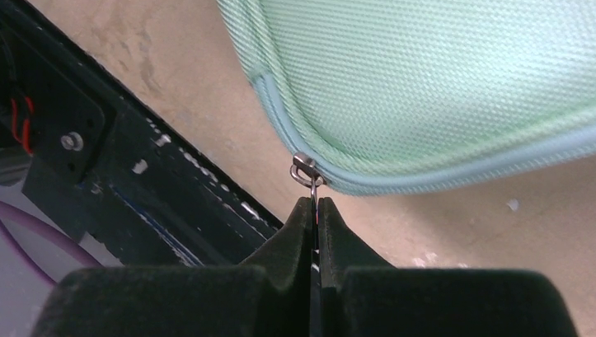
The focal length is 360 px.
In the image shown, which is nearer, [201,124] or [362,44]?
[362,44]

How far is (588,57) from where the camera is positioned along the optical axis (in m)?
0.082

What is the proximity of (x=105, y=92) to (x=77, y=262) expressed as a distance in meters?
0.144

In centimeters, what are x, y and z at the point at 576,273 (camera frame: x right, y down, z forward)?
(14.0, 5.3, 16.9)

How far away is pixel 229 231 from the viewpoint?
238mm

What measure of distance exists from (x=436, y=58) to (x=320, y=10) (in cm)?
3.7

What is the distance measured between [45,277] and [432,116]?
34.7 centimetres

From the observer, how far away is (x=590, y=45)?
81 millimetres

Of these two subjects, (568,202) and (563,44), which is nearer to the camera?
(563,44)

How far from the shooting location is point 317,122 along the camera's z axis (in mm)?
113

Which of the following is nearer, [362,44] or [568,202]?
[362,44]

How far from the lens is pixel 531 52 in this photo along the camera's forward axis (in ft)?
0.283

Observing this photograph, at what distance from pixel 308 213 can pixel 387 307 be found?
9.0cm

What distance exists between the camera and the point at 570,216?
16.4 cm

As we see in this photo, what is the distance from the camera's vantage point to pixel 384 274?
0.111 ft

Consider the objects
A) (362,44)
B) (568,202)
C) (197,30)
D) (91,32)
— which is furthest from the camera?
(91,32)

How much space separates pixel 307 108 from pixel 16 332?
1.313ft

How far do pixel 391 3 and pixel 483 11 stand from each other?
2.4cm

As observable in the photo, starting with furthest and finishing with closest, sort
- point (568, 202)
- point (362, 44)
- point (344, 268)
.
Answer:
point (568, 202), point (362, 44), point (344, 268)

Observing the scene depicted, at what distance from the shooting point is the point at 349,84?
10.6 centimetres

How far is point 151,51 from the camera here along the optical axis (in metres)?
0.232

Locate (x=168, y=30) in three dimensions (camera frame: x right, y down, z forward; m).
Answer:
(-0.079, -0.085, 0.223)

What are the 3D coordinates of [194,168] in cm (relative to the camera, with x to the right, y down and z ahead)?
(-6.6, 0.0, 23.7)
